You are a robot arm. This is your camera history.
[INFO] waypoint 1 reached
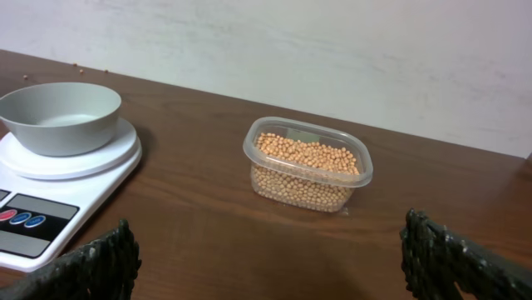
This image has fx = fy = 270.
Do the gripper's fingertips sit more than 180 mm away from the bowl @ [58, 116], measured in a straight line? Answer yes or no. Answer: yes
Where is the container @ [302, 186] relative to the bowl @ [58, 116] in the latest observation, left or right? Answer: right
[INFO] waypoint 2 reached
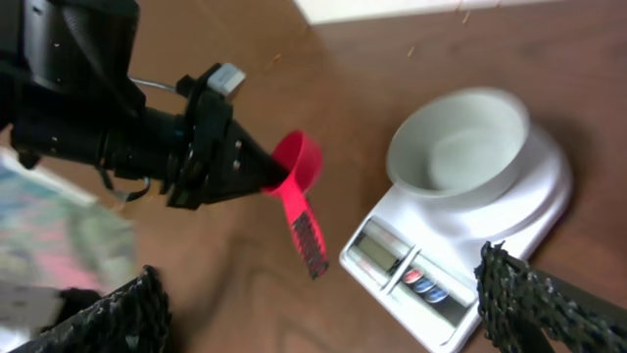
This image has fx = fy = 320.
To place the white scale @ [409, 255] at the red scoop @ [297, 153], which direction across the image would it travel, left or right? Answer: left
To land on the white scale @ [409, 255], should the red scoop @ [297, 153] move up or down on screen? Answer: down
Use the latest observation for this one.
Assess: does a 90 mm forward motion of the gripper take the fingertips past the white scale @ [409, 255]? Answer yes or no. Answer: no
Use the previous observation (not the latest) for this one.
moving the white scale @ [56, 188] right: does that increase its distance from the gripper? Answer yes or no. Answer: no
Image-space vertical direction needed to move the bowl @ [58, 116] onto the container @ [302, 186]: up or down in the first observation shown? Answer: down
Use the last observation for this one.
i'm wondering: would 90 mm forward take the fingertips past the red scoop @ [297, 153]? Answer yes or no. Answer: no
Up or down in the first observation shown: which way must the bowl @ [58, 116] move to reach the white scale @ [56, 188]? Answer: down
